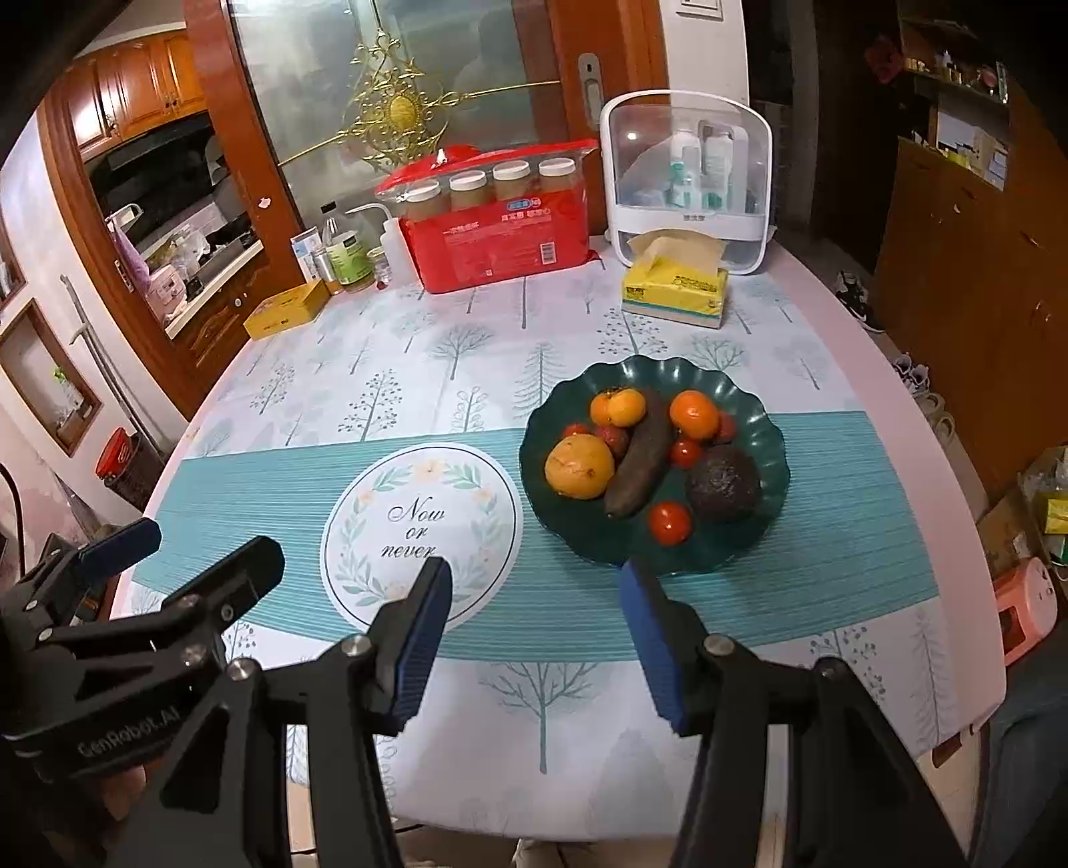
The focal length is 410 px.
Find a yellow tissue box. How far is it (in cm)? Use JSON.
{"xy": [298, 306], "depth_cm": 64.9}
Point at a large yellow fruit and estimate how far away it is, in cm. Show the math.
Position in the image: (580, 465)
Opposite edges: (565, 495), (595, 436)
Size in pixels = √((595 - 565)² + (495 - 436)²) = 66 px
True size ≈ 5.3 cm
Distance from the camera = focal length × true size / size in pixels = 410 × 5.3 / 66 = 32.9 cm
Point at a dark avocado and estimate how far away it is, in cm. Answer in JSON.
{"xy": [725, 477], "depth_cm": 27.6}
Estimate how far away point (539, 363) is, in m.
0.472
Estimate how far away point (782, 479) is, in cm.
29.8
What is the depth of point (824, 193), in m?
1.965
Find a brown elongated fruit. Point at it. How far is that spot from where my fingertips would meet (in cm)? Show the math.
Where the fingertips would meet: at (538, 571), depth ≈ 12.9 cm
Brown elongated fruit: at (639, 471), depth ≈ 31.2 cm
Forward = object depth - fingertip depth = 31.2 - 12.9 = 18.3 cm
Right of the fingertips ≈ 8.0 cm
Down from the fingertips ≈ -2.7 cm
Total distance = √(forward² + right² + down²) = √(18.3² + 8.0² + (-2.7)²) = 20.2 cm
